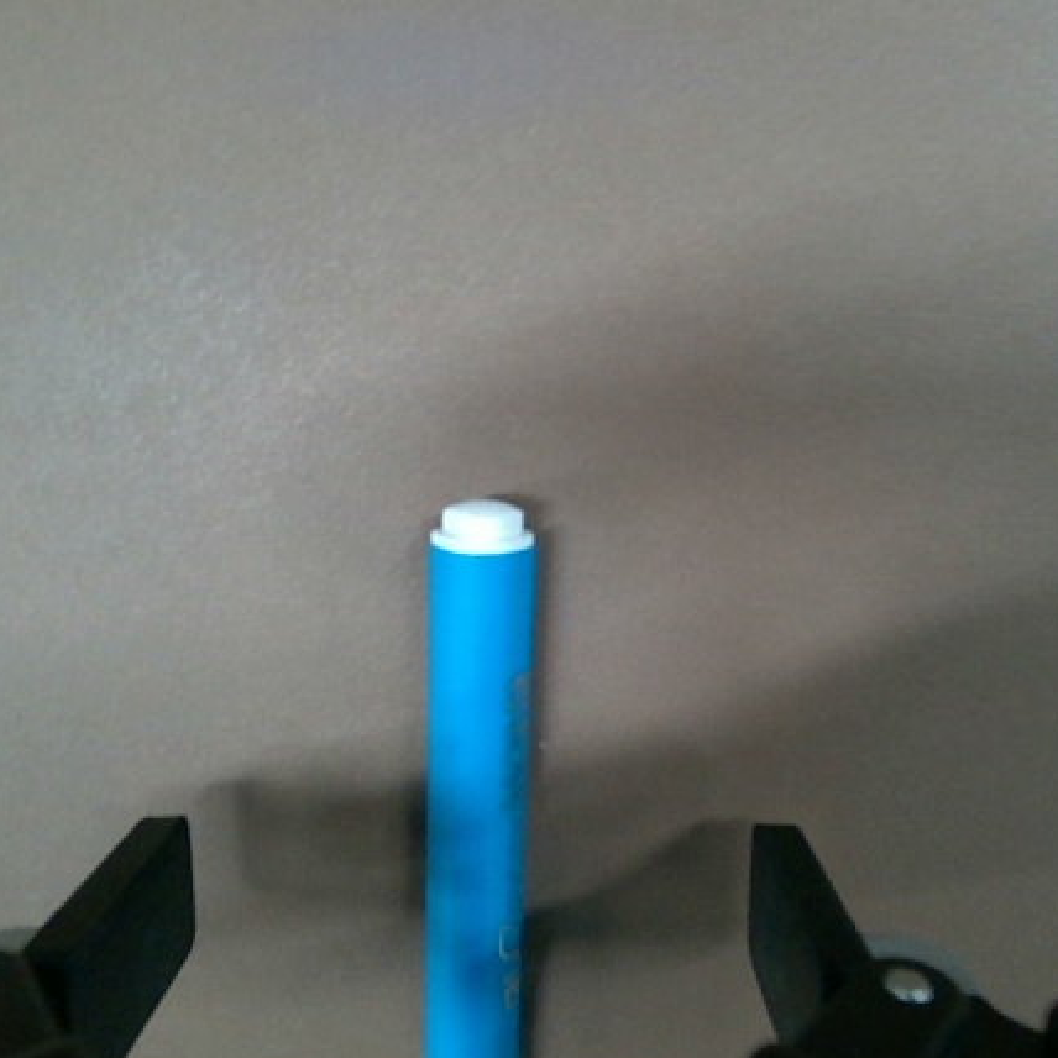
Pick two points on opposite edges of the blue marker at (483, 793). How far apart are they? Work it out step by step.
Physical size ≈ 1.5 cm
Opposite edges: (429, 793), (526, 794)
Size in the image = sqrt((526 - 429)^2 + (794 - 793)^2) = 97 px
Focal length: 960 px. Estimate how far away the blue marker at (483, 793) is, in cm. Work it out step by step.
Depth = focal length * physical size / size in the image = 960 * 1.5 / 97 = 14.8 cm
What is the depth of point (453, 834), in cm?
14.6
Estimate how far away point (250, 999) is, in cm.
16.3
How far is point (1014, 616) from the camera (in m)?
0.146
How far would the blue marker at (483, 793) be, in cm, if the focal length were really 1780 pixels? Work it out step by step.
Depth = focal length * physical size / size in the image = 1780 * 1.5 / 97 = 27.5 cm
